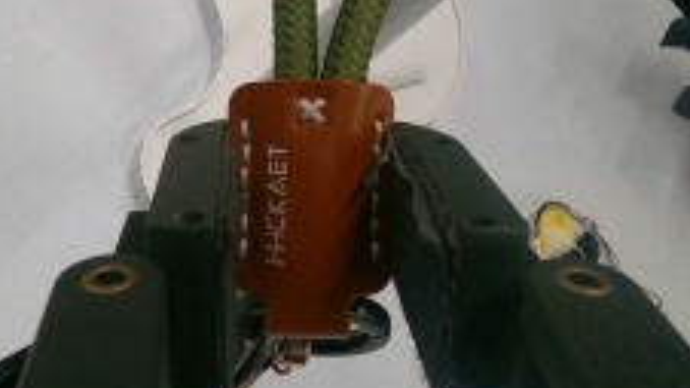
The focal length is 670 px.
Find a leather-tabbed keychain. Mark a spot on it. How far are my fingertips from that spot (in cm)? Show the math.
Where the fingertips would meet: at (298, 161), depth ≈ 10.8 cm
Leather-tabbed keychain: at (306, 123), depth ≈ 9.3 cm
Forward = object depth - fingertip depth = 9.3 - 10.8 = -1.5 cm
Right of the fingertips ≈ 0.1 cm
Down from the fingertips ≈ -0.5 cm
Straight-line distance = √(forward² + right² + down²) = √((-1.5)² + 0.1² + (-0.5)²) = 1.6 cm
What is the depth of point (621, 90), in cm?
49.1
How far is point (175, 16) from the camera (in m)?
0.33
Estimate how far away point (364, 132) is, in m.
0.10
